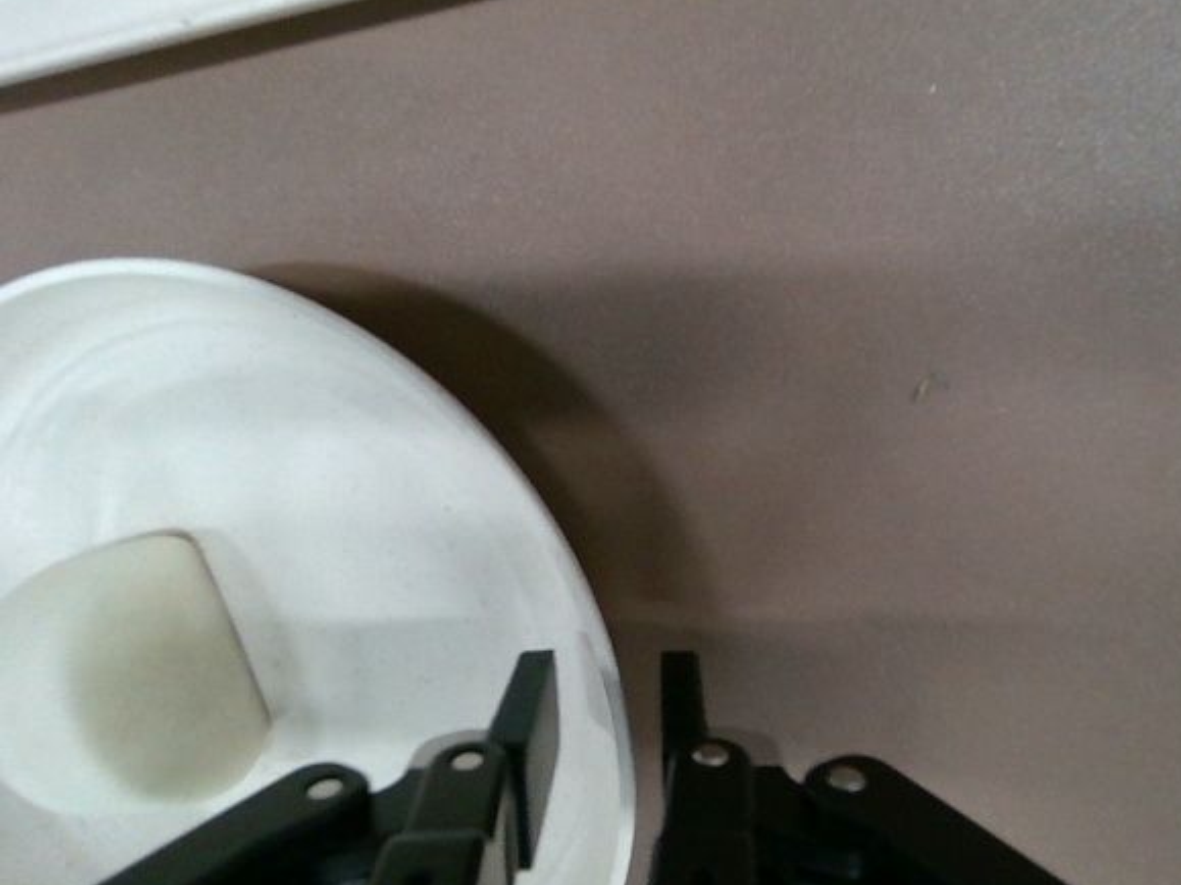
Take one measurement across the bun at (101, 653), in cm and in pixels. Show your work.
Physical size ≈ 5.7 cm
Edge pixels: (69, 560), (155, 806)
Size in the image = √((155 - 69)² + (806 - 560)²) = 261 px
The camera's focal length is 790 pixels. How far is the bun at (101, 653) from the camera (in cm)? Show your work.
Depth = focal length × physical size / size in the image = 790 × 5.7 / 261 = 17.3 cm
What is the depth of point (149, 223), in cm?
17.6
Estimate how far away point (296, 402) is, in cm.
17.8
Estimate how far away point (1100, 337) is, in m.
0.135
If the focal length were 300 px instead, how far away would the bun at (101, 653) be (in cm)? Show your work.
Depth = focal length × physical size / size in the image = 300 × 5.7 / 261 = 6.6 cm
